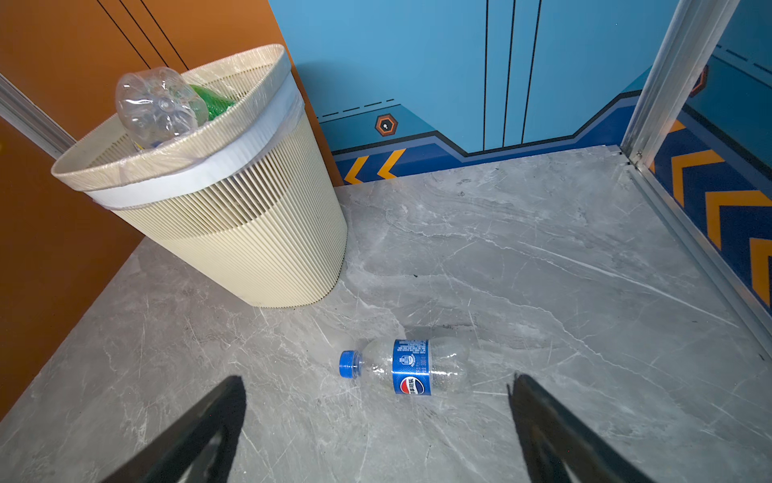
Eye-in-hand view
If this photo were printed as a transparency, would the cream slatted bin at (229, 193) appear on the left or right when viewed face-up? left
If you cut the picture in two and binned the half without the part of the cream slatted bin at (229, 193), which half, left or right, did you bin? right
